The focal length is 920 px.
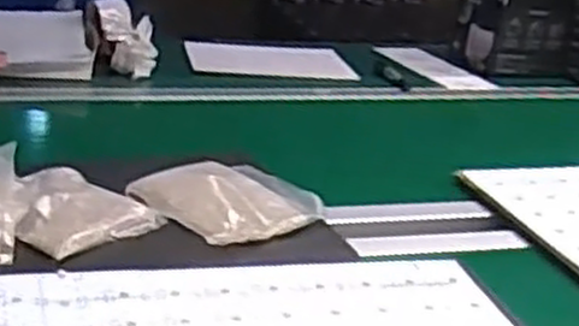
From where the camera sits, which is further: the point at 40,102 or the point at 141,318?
the point at 40,102

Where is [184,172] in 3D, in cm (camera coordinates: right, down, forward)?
(-12.0, 1.1, 105.4)

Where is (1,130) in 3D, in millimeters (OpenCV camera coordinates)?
(-457, -52, 1445)

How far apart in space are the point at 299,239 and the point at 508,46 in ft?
2.805

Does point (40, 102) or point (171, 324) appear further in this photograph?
point (40, 102)

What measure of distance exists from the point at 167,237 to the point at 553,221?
0.457 m

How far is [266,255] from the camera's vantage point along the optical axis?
0.935 metres

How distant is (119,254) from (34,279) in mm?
106

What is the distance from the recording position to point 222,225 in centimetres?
96.3

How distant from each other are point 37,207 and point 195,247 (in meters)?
0.172

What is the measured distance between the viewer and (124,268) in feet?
2.830

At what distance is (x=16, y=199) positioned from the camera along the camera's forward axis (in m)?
0.910

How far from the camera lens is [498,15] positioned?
169.3cm

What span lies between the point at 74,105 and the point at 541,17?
83.3 centimetres

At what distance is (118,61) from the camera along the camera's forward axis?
58.36 inches

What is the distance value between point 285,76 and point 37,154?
1.468ft

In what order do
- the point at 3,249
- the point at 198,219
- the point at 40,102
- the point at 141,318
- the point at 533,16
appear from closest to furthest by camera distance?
the point at 141,318
the point at 3,249
the point at 198,219
the point at 40,102
the point at 533,16

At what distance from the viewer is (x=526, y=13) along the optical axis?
1681 mm

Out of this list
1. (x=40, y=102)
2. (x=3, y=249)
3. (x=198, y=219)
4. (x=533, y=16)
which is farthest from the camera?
(x=533, y=16)

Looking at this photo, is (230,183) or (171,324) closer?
(171,324)

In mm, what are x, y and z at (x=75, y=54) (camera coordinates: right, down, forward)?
(-338, -171, 1446)

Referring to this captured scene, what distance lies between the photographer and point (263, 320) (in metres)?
0.805

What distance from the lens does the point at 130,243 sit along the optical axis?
92.0 cm
